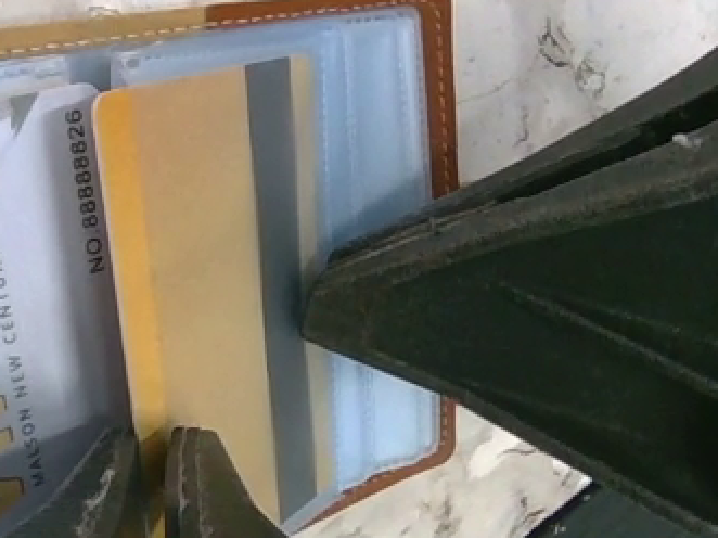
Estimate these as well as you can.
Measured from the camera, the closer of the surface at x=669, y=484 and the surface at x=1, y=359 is the surface at x=1, y=359.
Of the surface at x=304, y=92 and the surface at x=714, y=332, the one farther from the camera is the surface at x=304, y=92.
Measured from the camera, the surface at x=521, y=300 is 15.2 cm away.
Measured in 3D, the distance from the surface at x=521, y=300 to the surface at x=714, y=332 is 2.7 cm.
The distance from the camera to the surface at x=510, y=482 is 24.7 cm.
